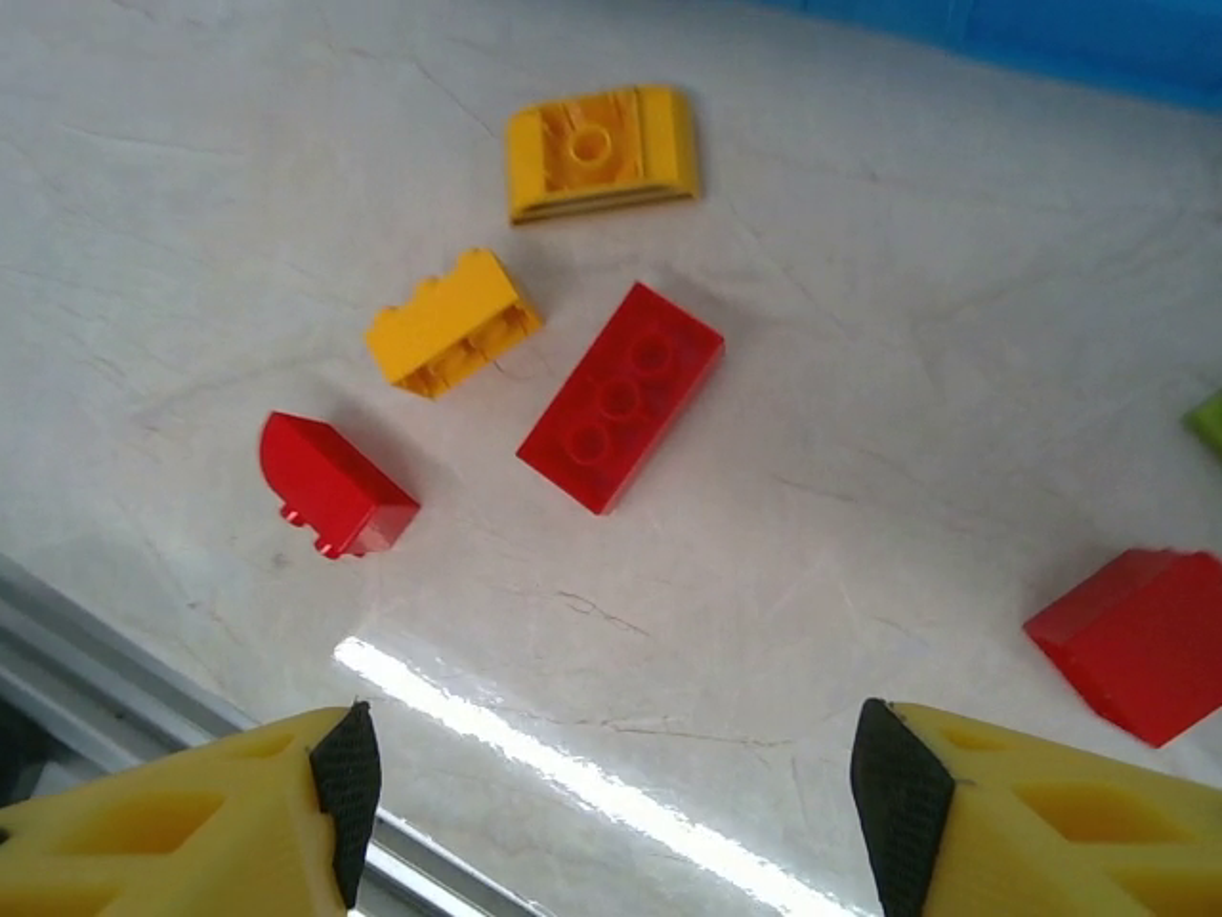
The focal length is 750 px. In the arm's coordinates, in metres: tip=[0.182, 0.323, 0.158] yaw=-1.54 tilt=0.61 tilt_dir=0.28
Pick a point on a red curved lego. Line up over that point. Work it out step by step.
Red curved lego: at (333, 491)
Going straight down, the gripper lands at: (692, 631)
Gap right in the picture ≈ -0.105 m
Gap up in the picture ≈ 0.043 m
Picture right, in the arm's axes = (cos(yaw), sin(yaw)) = (cos(-1.54), sin(-1.54)) = (0.031, -1.000)
Picture up, in the arm's axes = (-sin(yaw), cos(yaw)) = (1.000, 0.031)
Move = gap right · picture right + gap up · picture up = -0.105 · (0.031, -1.000) + 0.043 · (1.000, 0.031) = (0.040, 0.106) m
New position = tip + move = (0.182, 0.323) + (0.040, 0.106) = (0.222, 0.429) m
Distance to move = √(0.040² + 0.106²) = 0.113 m
Lined up before moving (within 0.02 m)? 0.113 ≥ 0.02, so no
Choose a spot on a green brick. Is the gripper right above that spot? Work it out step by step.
Green brick: at (1203, 419)
Going straight down, the gripper lands at: (692, 631)
Gap right in the picture ≈ 0.143 m
Gap up in the picture ≈ 0.059 m
Picture right, in the arm's axes = (cos(yaw), sin(yaw)) = (cos(-1.54), sin(-1.54)) = (0.031, -1.000)
Picture up, in the arm's axes = (-sin(yaw), cos(yaw)) = (1.000, 0.031)
Move = gap right · picture right + gap up · picture up = 0.143 · (0.031, -1.000) + 0.059 · (1.000, 0.031) = (0.063, -0.141) m
New position = tip + move = (0.182, 0.323) + (0.063, -0.141) = (0.245, 0.182) m
Distance to move = √(0.063² + (-0.141)²) = 0.154 m
Lined up (within 0.02 m)? 0.154 ≥ 0.02, so no
